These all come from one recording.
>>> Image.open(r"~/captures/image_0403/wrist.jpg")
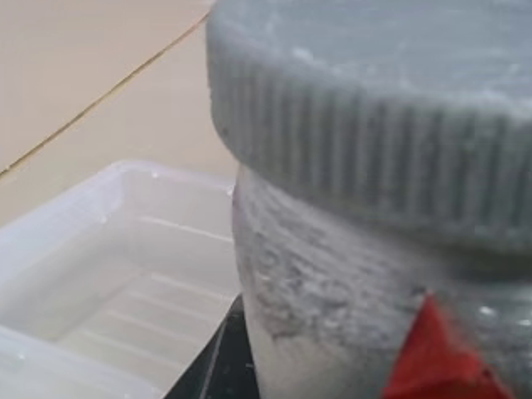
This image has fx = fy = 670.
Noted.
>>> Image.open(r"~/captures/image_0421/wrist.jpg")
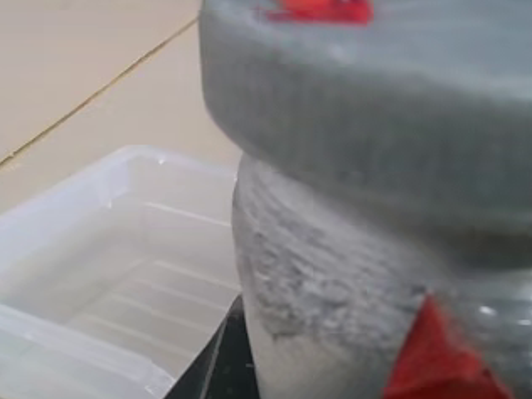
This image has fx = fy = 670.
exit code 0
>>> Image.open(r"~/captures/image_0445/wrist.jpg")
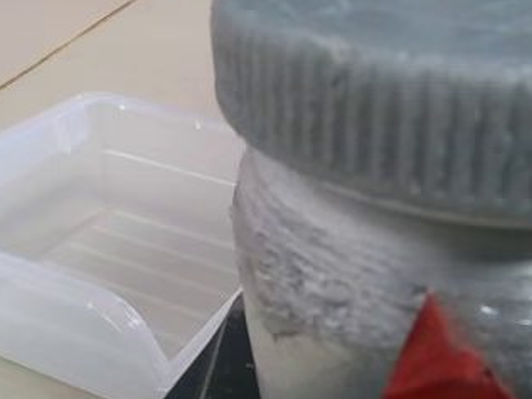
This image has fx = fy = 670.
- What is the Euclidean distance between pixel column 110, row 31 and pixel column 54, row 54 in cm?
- 5.1cm.
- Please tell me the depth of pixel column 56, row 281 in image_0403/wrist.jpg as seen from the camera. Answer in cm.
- 22.9cm.
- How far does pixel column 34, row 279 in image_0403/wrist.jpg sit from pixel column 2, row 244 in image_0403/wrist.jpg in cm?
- 1.8cm.
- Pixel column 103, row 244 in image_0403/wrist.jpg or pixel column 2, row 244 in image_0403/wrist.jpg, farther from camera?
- Pixel column 103, row 244 in image_0403/wrist.jpg.
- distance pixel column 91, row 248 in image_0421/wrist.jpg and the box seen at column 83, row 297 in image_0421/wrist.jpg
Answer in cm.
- 1.7cm.
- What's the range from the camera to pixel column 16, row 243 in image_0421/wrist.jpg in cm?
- 20.9cm.
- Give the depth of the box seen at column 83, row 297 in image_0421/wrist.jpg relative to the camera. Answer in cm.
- 23.5cm.
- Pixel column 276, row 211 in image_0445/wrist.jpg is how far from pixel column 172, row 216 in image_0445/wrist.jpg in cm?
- 19.2cm.
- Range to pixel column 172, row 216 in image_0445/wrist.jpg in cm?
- 24.6cm.
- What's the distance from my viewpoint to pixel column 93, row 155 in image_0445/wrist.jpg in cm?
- 24.8cm.
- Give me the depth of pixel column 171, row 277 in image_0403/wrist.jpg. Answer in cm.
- 25.1cm.
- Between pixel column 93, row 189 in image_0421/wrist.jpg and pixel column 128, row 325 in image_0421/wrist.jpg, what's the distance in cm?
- 4.8cm.
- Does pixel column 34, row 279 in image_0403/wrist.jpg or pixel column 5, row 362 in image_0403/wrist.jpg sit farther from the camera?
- Pixel column 34, row 279 in image_0403/wrist.jpg.
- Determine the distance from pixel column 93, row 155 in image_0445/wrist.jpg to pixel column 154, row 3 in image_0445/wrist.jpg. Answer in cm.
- 28.0cm.
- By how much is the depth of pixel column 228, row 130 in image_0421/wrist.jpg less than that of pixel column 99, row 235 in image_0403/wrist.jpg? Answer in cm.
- 18.3cm.
